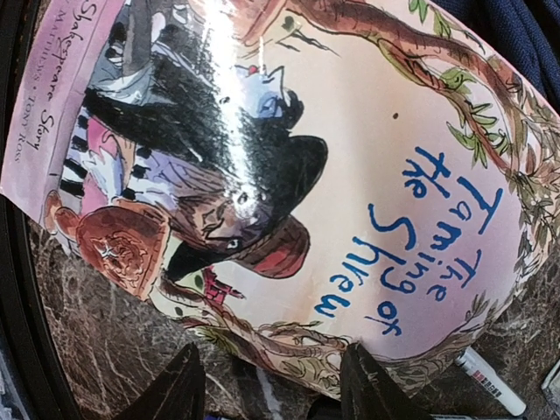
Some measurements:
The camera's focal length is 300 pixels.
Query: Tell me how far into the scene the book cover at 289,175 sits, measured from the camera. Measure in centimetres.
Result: Approx. 8.2 cm.
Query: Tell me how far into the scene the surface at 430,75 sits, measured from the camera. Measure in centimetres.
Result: Approx. 6.8 cm.
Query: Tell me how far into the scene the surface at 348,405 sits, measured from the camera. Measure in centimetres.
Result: Approx. 8.3 cm.
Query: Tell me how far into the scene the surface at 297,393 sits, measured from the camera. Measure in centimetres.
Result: Approx. 11.3 cm.
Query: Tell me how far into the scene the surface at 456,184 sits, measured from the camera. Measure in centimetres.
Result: Approx. 7.6 cm.
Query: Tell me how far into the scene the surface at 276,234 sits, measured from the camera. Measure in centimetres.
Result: Approx. 8.8 cm.
